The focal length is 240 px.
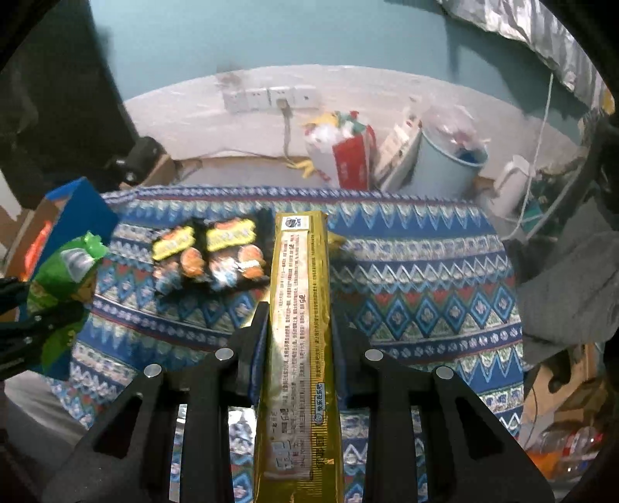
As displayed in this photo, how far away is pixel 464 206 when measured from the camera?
28.9cm

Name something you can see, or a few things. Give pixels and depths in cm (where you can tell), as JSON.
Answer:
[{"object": "blue box", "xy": [83, 205]}, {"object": "cloth", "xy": [426, 294], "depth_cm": 25.3}, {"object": "green bag", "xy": [66, 283]}, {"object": "pale bin", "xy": [437, 166], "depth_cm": 59.0}, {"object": "long gold pack", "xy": [300, 310], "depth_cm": 10.5}]

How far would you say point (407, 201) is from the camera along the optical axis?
299mm

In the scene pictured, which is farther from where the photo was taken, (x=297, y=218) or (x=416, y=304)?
(x=416, y=304)

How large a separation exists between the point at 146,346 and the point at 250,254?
7.15 inches

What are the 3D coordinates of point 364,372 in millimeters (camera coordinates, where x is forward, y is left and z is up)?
(71, -22, -41)

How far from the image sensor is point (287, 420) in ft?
0.240

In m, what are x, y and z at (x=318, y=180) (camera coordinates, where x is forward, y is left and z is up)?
(0.878, -0.074, 0.267)

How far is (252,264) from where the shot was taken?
26.5 centimetres

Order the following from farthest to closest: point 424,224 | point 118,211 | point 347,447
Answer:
point 118,211, point 424,224, point 347,447

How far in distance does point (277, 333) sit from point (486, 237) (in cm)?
31.9

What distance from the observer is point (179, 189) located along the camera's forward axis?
0.343m

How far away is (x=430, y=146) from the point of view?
1.869ft

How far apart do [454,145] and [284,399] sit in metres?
0.710

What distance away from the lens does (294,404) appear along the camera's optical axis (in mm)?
78

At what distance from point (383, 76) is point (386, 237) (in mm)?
619

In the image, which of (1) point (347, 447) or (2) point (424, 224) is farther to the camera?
(2) point (424, 224)

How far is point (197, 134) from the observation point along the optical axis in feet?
2.806
